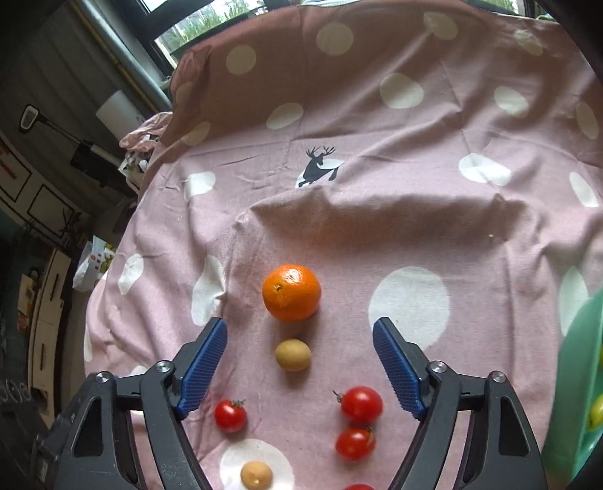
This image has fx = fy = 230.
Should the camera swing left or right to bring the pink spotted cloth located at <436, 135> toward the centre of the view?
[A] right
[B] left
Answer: [A] right
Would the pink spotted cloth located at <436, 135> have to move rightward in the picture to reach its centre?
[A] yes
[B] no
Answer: [B] no
